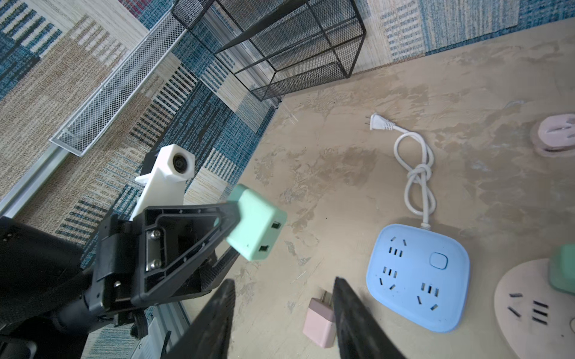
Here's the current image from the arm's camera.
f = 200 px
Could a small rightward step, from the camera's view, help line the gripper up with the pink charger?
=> yes
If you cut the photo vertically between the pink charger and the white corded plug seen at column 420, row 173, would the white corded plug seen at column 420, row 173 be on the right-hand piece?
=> yes
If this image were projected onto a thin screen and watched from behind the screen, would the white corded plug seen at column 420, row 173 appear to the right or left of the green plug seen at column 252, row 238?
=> left
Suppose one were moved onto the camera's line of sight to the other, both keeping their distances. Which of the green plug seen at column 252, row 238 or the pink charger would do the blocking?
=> the green plug
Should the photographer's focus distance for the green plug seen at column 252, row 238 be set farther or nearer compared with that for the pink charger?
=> nearer
